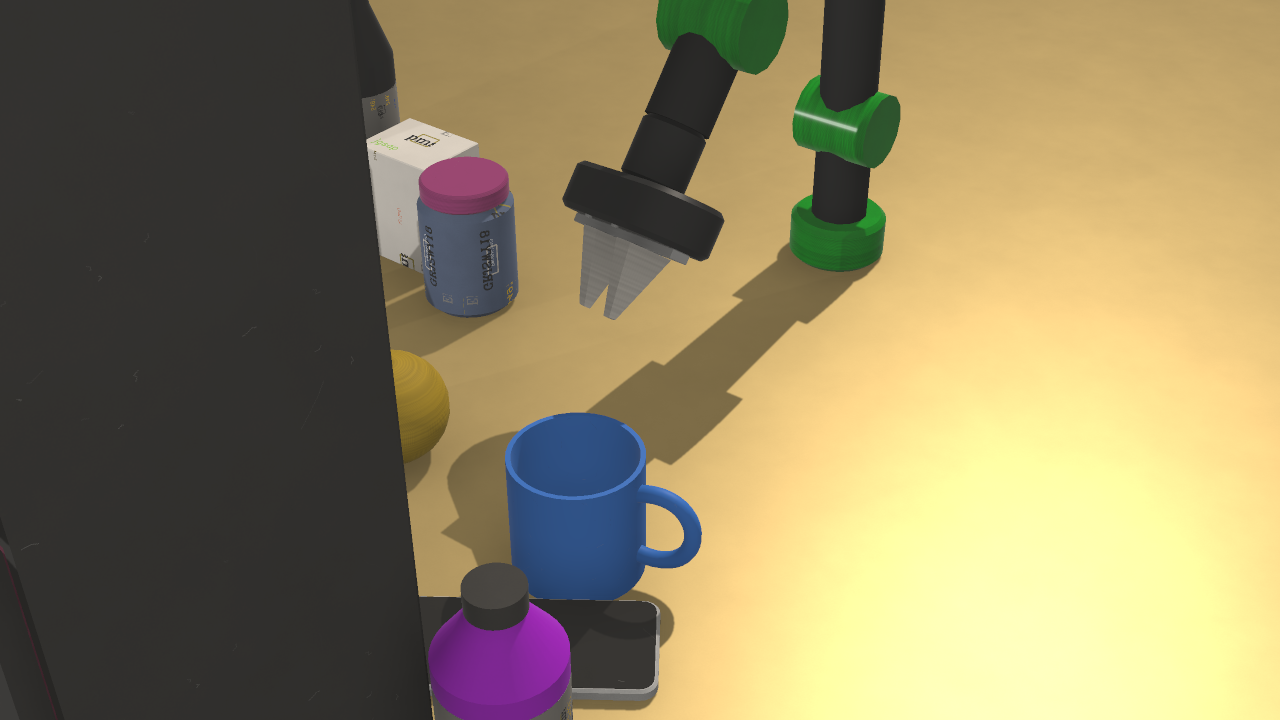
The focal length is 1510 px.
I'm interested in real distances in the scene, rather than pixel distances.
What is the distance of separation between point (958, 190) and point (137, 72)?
0.896 m

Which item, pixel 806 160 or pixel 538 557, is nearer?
pixel 538 557

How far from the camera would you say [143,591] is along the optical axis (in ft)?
1.799

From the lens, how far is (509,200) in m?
1.068

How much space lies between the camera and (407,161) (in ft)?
3.603

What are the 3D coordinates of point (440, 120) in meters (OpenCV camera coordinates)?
(-0.180, -0.217, 1.364)

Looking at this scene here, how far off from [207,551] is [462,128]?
0.835 m

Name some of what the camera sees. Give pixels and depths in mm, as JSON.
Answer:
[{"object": "jar", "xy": [467, 236], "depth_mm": 1050}]

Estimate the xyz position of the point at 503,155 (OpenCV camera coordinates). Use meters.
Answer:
(-0.118, -0.177, 1.307)

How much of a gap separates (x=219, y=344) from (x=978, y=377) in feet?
2.069

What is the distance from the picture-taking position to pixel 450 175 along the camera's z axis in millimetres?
1062

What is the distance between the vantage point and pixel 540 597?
0.853 m

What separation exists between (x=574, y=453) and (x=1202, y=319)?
1.639ft

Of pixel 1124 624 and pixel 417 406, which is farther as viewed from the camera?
pixel 417 406

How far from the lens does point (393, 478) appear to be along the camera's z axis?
2.050 ft

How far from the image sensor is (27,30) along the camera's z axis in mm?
432

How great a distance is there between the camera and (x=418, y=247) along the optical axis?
3.714ft
